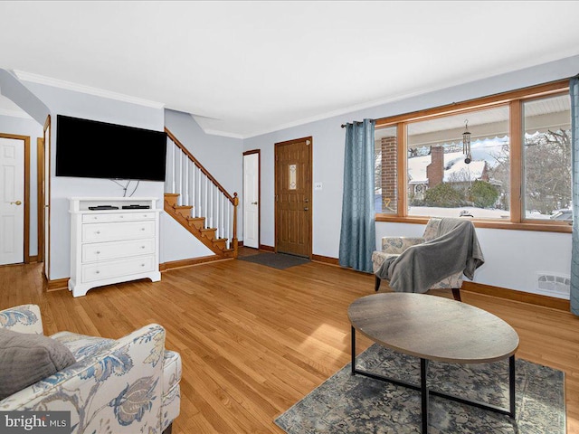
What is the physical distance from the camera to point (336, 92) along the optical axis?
3912 mm

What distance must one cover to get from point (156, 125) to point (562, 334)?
16.9 feet

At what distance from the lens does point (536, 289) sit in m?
3.06

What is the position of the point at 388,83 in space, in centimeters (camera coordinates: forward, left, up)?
(359, -121, 163)

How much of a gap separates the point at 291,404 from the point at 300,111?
4.20 metres

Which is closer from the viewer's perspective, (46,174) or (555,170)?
(555,170)

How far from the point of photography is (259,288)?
12.0 ft

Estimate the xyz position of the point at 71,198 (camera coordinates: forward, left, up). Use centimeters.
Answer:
(340, 252, 21)

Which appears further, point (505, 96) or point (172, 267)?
point (172, 267)

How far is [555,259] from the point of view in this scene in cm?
296

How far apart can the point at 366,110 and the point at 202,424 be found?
4.24 meters

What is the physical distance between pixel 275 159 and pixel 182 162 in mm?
1758

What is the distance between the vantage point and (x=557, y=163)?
3004 mm

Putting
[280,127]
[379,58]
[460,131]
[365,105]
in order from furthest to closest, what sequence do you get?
[280,127]
[365,105]
[460,131]
[379,58]

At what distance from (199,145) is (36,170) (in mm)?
2729

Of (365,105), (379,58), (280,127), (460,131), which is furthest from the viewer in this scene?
(280,127)

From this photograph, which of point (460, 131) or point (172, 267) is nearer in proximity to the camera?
point (460, 131)

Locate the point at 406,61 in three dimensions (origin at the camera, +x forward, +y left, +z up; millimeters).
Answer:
(3018, -1201, 1591)

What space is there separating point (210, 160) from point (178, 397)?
17.7 feet

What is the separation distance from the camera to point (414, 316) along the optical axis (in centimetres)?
169

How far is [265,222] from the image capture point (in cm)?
620

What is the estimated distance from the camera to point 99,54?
9.38 ft

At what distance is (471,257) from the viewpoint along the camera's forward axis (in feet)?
9.64
